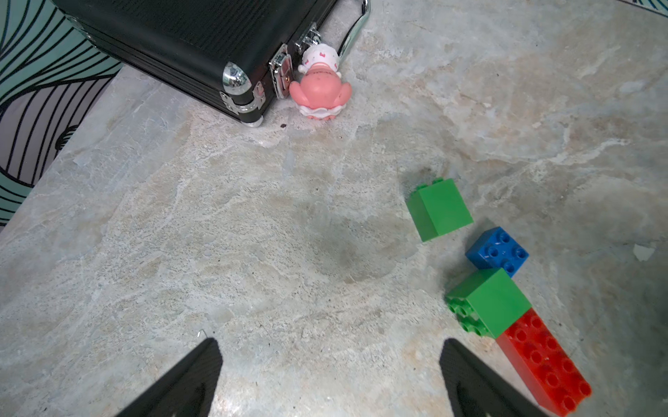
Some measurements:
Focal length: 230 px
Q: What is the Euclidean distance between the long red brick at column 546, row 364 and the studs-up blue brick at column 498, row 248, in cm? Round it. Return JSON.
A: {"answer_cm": 8}
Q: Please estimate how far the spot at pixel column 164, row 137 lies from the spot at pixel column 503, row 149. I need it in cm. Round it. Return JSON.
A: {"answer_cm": 34}
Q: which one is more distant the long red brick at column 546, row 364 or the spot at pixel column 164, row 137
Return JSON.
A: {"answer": "spot at pixel column 164, row 137"}
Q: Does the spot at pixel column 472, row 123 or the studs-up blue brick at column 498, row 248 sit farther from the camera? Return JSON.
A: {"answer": "spot at pixel column 472, row 123"}
